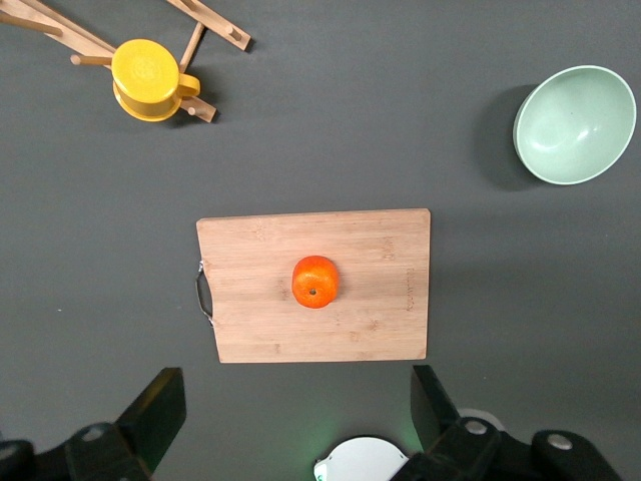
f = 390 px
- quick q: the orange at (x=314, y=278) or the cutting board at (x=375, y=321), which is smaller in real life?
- the orange
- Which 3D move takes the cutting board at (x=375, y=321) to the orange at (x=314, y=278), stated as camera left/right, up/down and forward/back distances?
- left: 8.9cm, then up: 7.2cm, then back: 7.7cm
